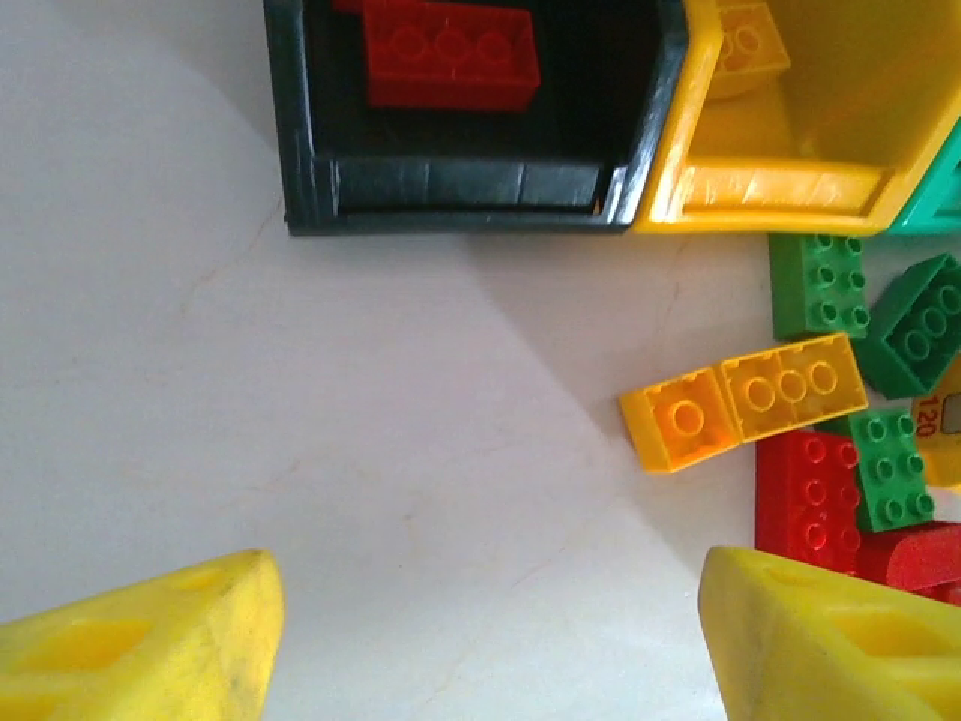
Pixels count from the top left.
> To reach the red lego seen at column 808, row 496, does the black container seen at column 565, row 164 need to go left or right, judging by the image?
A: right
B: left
A
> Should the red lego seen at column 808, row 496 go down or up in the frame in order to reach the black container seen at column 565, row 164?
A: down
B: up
B
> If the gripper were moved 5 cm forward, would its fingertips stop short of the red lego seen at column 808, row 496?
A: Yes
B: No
A
